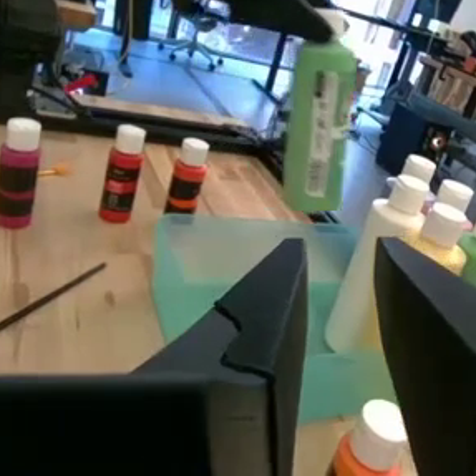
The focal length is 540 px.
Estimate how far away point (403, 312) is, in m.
0.09
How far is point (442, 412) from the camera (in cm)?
7.4
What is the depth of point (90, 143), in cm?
72.3
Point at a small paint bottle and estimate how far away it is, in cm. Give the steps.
Pixel: (22, 155)
Edges: (12, 228), (23, 118)
Size in pixels = sqrt((23 - 12)**2 + (228 - 118)**2) = 111 px
True size ~ 10.4 cm
Distance from the camera = focal length * true size / size in pixels = 540 * 10.4 / 111 = 50.6 cm
